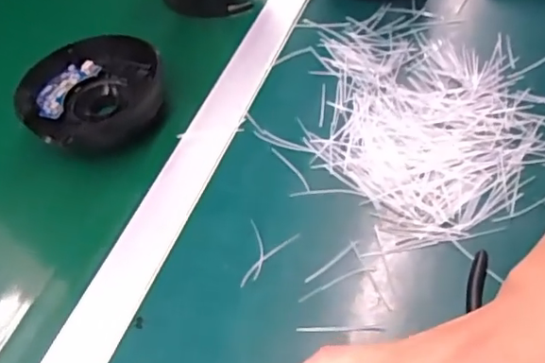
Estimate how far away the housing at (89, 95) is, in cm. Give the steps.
Opposite edges: (13, 96), (164, 96)
Physical span ≈ 12.7 cm
Span in the image = 164 - 13 = 151 px
Focal length ≈ 550 px
Distance = focal length · physical span / span in the image = 550 · 12.7 / 151 = 46.3 cm
